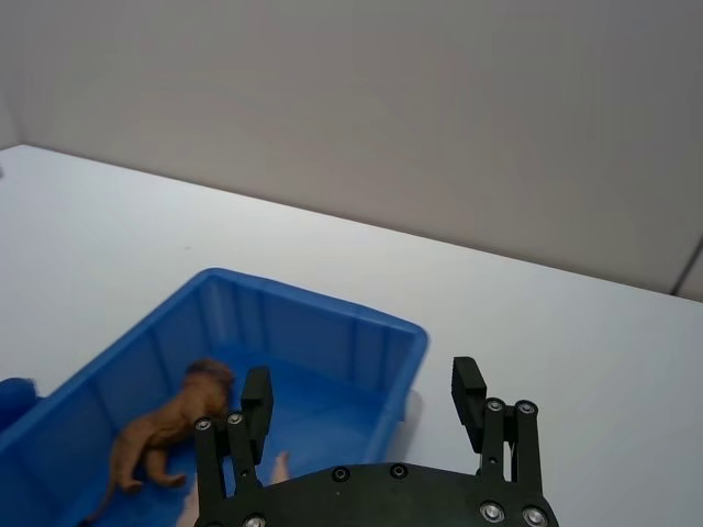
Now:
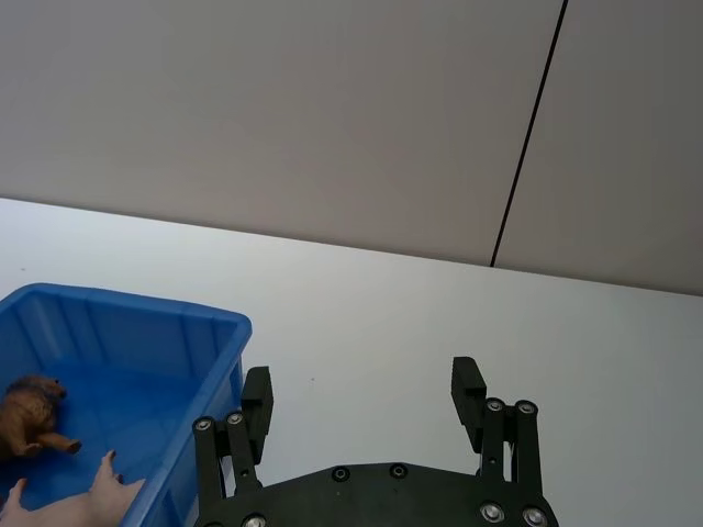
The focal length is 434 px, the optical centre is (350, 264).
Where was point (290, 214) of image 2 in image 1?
[441, 216]
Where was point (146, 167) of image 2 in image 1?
[300, 158]
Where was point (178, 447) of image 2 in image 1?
hidden
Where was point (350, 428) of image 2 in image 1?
hidden
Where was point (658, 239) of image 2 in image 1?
out of view
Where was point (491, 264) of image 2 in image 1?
[673, 292]
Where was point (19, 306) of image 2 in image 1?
[200, 290]
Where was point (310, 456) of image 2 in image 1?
hidden
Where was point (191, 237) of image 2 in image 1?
[338, 231]
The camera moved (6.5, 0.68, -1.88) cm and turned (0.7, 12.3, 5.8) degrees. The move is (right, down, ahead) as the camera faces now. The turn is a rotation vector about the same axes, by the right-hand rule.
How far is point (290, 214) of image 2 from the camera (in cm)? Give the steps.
Same point in image 1: (441, 216)
Lens distortion: small
Corrected for the turn = (441, 216) rotated by (-0.7, -12.3, -5.8) degrees = (342, 218)
Shift in x = 342 - 290 = 52 px
Pixels from centre = 342 - 350 = -8 px
Depth = (focal length * move right - pixels from centre * move ahead) / shift = (434 * 6.5 - (-8) * (-1.88)) / 52 = (2821 - 15.04) / 52 = 2805.96 / 52 = 54.0 cm
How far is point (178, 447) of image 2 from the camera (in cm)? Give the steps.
Same point in image 1: hidden, so can't triangulate
Estimated depth: about 22.4 cm
